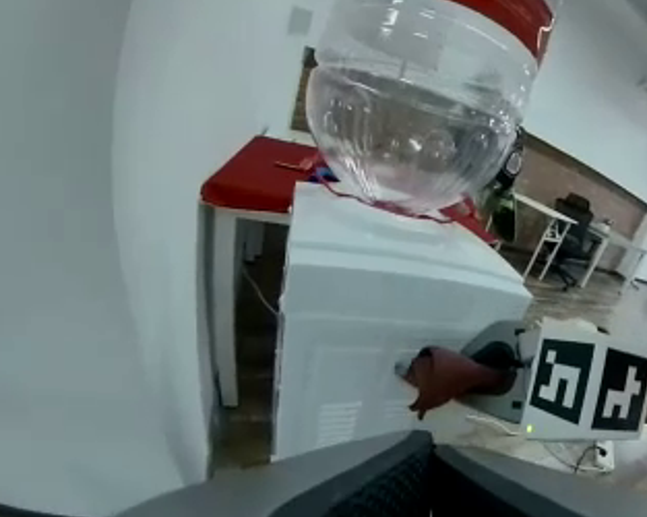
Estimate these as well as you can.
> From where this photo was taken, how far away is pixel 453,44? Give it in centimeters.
22.3
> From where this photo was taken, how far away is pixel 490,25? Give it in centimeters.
20.8
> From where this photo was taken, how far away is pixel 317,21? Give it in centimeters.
215.6
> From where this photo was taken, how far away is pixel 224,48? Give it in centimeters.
62.7
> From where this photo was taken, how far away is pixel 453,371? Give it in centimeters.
25.2
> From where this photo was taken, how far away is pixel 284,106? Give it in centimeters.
243.9
